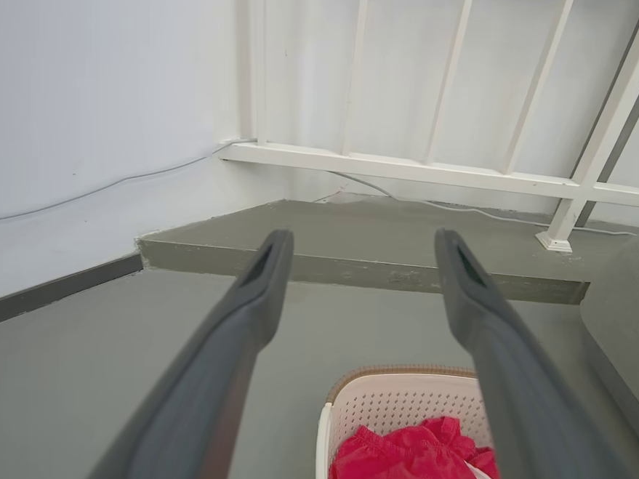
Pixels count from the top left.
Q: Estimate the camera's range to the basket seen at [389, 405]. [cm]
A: I'd estimate 49.6 centimetres.
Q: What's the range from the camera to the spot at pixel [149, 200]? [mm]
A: Looks like 736 millimetres.
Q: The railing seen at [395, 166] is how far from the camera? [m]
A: It's roughly 0.766 metres from the lens.
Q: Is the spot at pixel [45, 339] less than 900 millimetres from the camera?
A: yes
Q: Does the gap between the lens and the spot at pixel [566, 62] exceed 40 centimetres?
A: yes
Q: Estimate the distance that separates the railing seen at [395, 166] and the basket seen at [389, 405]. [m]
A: approx 0.483 metres
